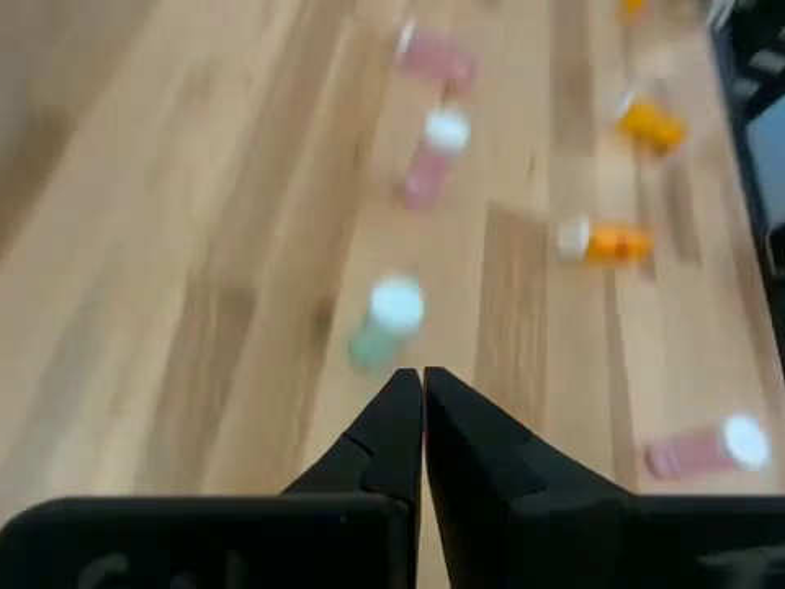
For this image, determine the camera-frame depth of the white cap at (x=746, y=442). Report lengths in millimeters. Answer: Roughly 265 mm from the viewpoint.
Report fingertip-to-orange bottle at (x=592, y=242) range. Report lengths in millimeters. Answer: 301 mm, roughly.
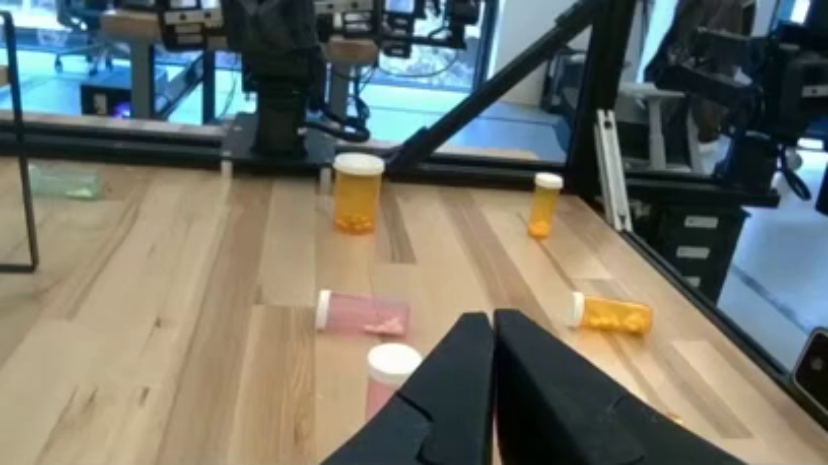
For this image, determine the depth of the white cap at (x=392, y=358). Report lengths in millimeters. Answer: Roughly 322 mm from the viewpoint.
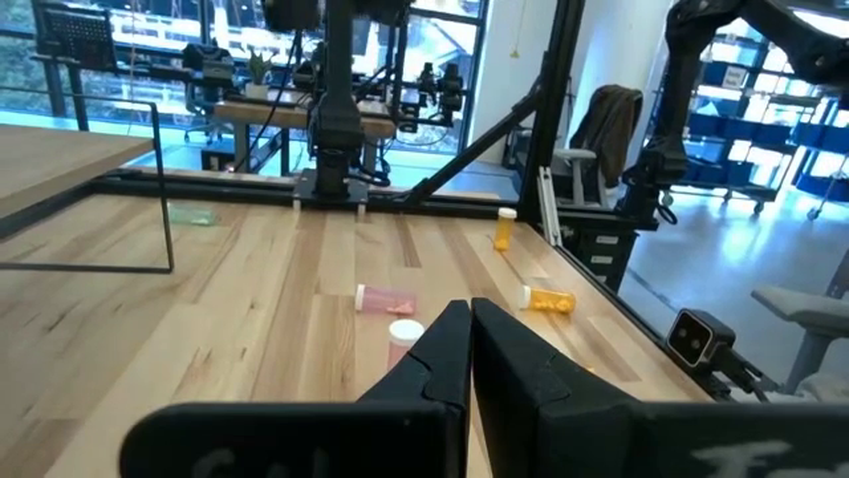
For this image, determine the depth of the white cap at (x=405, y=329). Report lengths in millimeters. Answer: Roughly 322 mm from the viewpoint.
